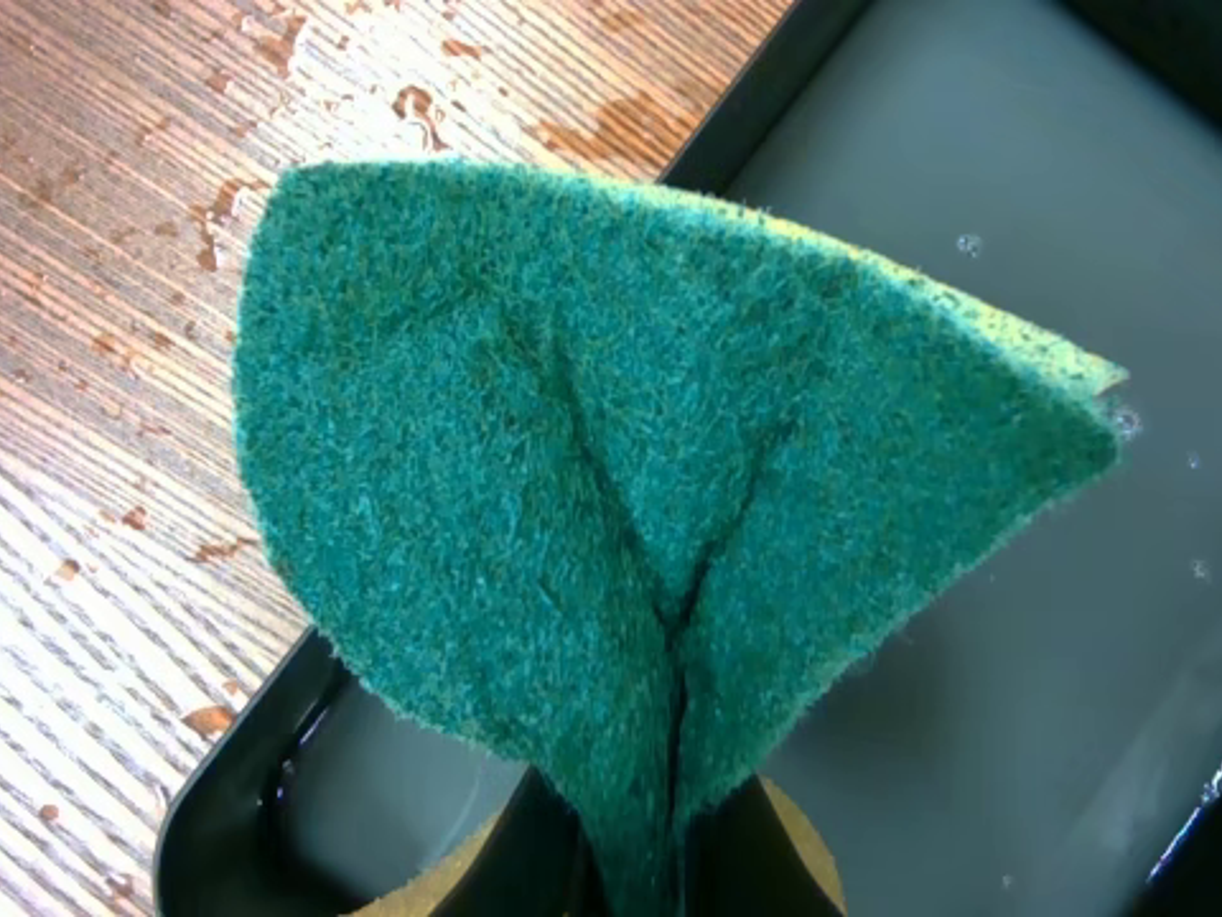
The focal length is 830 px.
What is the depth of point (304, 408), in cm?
7.0
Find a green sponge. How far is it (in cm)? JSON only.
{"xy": [640, 436], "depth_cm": 7.1}
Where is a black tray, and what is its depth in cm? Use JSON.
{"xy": [1004, 762], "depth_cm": 18.8}
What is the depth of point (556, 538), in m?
0.07
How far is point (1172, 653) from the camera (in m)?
0.19
